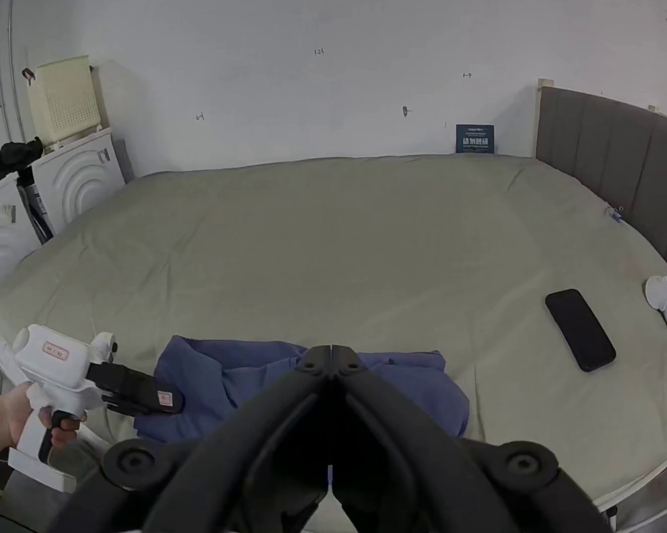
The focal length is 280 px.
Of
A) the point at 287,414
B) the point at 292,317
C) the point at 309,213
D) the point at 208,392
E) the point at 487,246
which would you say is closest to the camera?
the point at 287,414

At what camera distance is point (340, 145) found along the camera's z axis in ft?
3.835

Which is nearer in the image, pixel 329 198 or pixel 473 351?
pixel 473 351

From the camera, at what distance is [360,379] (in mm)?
87

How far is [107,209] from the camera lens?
947 mm

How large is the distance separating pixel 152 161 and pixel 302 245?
1.375 meters

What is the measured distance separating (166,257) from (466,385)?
0.655 m

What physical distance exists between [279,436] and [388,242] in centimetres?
53.1

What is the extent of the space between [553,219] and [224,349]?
73.1 cm

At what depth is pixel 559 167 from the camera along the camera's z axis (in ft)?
2.478

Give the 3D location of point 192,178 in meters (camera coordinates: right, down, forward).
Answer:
(-0.652, -0.388, 1.142)

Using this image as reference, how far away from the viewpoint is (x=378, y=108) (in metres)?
1.045

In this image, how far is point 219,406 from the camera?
0.283 metres

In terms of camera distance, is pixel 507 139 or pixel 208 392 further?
pixel 507 139

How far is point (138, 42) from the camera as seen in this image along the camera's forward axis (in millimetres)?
923

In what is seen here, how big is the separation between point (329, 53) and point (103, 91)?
1.433 metres

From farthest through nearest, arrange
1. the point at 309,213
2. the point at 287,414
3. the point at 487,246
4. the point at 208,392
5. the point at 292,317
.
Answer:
the point at 309,213 > the point at 487,246 > the point at 292,317 > the point at 208,392 > the point at 287,414

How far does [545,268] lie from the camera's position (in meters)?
0.433

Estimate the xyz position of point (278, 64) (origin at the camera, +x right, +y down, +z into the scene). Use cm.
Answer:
(-24.1, -85.8, 97.8)

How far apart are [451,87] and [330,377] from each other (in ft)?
4.079

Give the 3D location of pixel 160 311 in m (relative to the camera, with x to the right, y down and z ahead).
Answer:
(-0.322, 0.094, 0.465)

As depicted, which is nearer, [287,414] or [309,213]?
[287,414]

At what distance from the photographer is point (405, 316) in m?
0.416
